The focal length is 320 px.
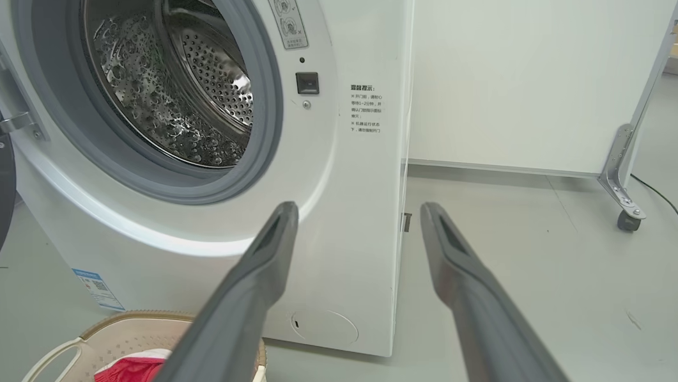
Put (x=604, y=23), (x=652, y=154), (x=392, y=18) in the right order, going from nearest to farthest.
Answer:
(x=392, y=18) → (x=604, y=23) → (x=652, y=154)

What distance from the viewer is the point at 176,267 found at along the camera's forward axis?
496mm

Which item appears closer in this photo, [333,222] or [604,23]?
[333,222]

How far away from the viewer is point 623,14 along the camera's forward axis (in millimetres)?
710

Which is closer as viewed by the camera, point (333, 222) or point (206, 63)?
point (333, 222)

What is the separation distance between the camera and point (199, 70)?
29.93 inches

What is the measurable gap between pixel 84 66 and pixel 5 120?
12.1 cm

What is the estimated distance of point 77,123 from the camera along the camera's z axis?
1.391 feet

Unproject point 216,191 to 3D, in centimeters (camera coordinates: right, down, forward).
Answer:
(-16.4, 0.0, 42.0)

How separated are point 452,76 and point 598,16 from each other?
354 millimetres

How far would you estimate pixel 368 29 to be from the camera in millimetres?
276

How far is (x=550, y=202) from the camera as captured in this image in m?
0.93

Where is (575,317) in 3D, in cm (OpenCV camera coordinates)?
(47.5, 25.4, 58.9)

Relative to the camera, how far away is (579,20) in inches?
29.13

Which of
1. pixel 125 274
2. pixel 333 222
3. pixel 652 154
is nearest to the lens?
pixel 333 222

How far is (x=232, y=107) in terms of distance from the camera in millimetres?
789

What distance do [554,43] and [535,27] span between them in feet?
0.21

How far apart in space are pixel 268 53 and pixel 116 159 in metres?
0.29

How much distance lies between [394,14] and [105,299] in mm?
722

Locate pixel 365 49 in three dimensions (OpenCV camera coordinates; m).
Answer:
(0.023, -0.126, 0.283)

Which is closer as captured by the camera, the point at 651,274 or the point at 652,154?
the point at 651,274

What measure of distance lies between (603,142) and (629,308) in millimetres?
489

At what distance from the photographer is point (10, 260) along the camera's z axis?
854 millimetres
